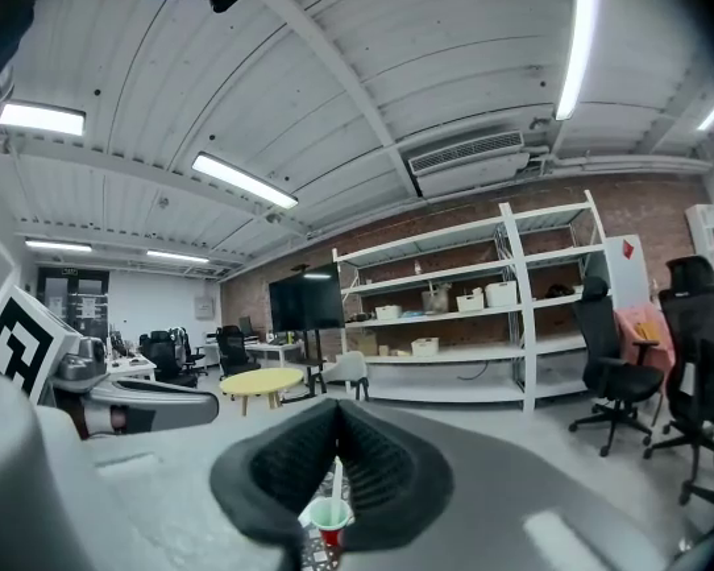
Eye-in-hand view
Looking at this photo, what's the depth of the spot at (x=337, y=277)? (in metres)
Roughly 2.03 metres
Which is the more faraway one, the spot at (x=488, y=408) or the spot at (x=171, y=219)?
The spot at (x=171, y=219)
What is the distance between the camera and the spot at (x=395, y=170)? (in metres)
Roughly 2.40 metres
